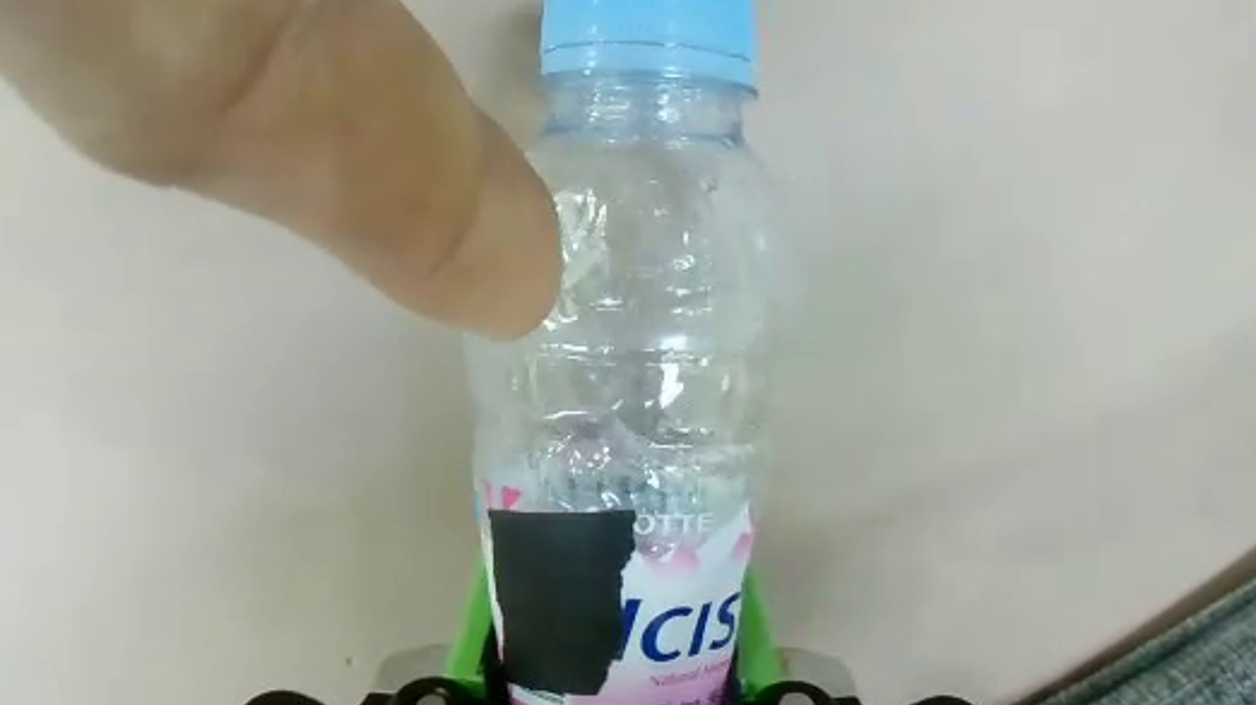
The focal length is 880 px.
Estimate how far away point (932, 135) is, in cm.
15.0
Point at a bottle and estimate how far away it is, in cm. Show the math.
Location: (619, 455)
Endpoints: (478, 427), (764, 440)
Span in pixels = sqrt((764 - 478)**2 + (440 - 427)**2) = 286 px
True span ~ 3.9 cm
Depth = focal length * true span / span in pixels = 880 * 3.9 / 286 = 12.0 cm
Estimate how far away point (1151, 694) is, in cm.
16.2
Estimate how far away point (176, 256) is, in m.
0.153
